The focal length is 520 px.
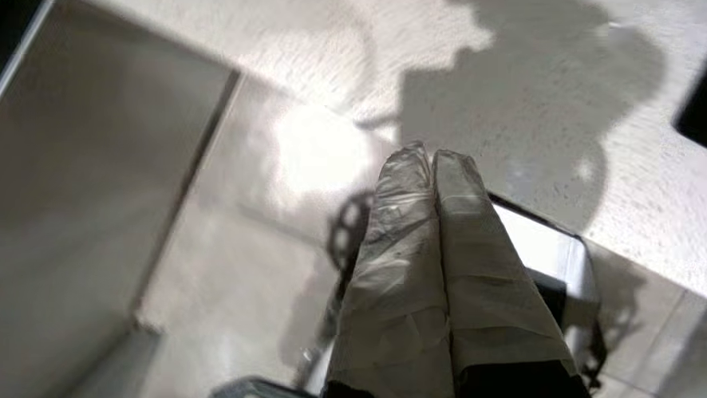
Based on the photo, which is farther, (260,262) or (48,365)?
(260,262)

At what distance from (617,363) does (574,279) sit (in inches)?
16.81

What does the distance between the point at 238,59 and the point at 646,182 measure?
311 mm

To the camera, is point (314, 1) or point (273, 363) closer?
point (314, 1)

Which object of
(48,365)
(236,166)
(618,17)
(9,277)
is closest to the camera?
(618,17)

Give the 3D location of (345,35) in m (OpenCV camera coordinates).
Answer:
(-0.005, -0.114, 0.361)

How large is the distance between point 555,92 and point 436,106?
0.284ft

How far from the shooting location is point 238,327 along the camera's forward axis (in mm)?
1334

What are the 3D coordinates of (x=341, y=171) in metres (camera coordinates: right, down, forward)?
(-0.026, -0.067, 1.231)

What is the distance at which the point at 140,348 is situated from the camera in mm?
1271

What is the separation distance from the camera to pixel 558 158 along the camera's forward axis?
1.227 feet

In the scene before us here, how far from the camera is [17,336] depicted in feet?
2.313

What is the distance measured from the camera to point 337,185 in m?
1.239

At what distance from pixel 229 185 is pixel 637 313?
104.2 centimetres

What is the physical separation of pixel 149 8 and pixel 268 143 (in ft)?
2.861

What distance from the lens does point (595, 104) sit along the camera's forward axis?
36.7cm

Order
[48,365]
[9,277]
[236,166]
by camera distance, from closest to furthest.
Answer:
[9,277] → [48,365] → [236,166]

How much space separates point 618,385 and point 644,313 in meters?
0.210

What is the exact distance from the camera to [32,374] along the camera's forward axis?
2.699 ft

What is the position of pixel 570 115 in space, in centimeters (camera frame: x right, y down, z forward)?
(15.8, -6.1, 36.9)

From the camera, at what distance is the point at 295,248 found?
1.279 metres

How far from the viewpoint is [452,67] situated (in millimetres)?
364

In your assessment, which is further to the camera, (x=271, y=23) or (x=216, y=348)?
(x=216, y=348)
